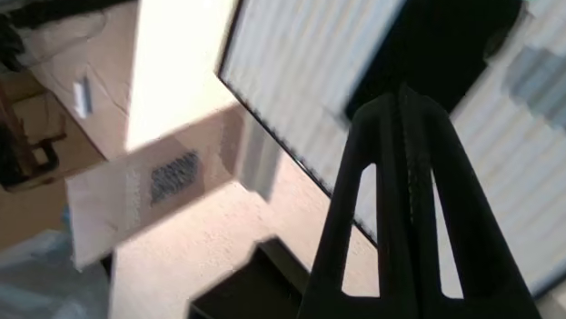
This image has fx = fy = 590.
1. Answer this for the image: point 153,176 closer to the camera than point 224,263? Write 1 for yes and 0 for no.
1
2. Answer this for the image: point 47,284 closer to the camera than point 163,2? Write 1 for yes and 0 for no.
0
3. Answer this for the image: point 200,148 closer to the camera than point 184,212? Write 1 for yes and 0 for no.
1
